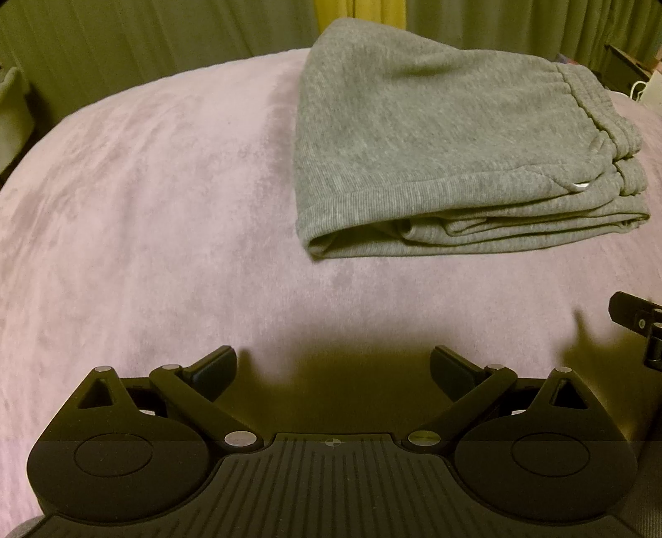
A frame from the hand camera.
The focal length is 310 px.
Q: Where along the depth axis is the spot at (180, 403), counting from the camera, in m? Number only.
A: 0.070
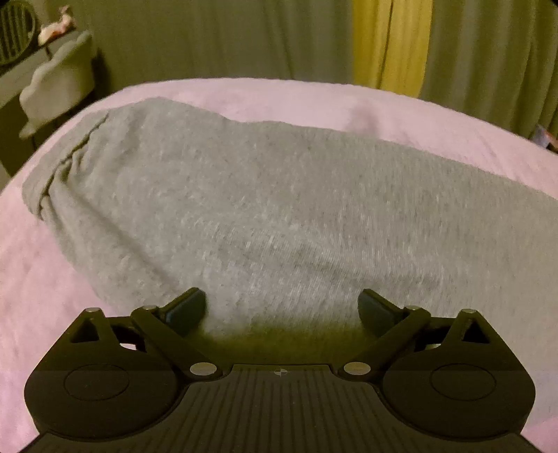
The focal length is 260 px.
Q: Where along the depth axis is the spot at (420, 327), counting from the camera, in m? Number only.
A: 0.079
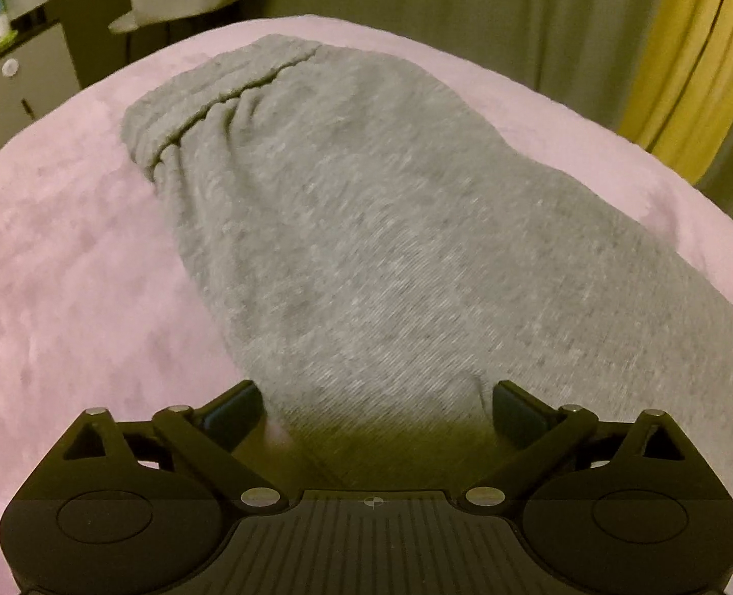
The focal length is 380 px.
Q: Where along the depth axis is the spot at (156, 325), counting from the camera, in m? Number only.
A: 0.166
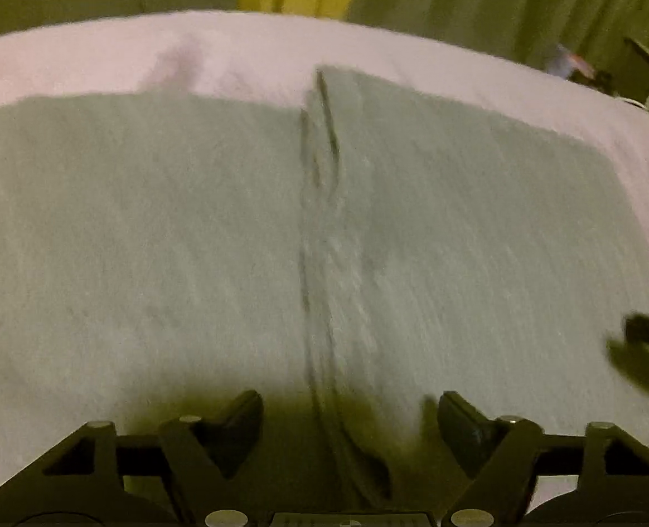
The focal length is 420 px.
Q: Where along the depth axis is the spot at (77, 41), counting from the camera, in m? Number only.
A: 0.314
